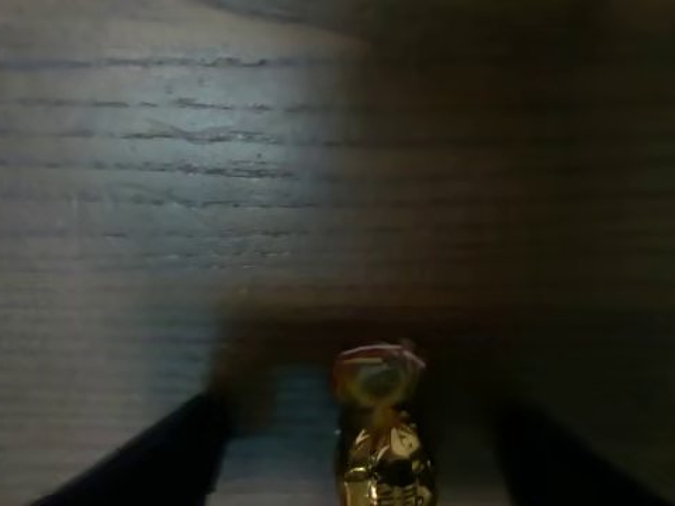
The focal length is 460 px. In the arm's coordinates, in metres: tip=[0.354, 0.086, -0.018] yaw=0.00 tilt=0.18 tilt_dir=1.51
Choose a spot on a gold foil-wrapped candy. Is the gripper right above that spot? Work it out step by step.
Gold foil-wrapped candy: at (381, 436)
Going straight down, the gripper lands at: (366, 398)
Error right in the image ≈ 0.003 m
Error up in the image ≈ 0.001 m
Image right, in the arm's axes = (cos(yaw), sin(yaw)) = (cos(0.00), sin(0.00)) = (1.000, 0.000)
Image up, in the arm's axes = (-sin(yaw), cos(yaw)) = (0.000, 1.000)
Move = error right × image right + error up × image up = 0.003 × (1.000, 0.000) + 0.001 × (0.000, 1.000) = (0.003, 0.001) m
Target = tip + move = (0.354, 0.086) + (0.003, 0.001) = (0.357, 0.087) m
Length of the move = √(0.003² + 0.001²) = 0.003 m
Lined up (within 0.02 m)? 0.003 < 0.02, so yes
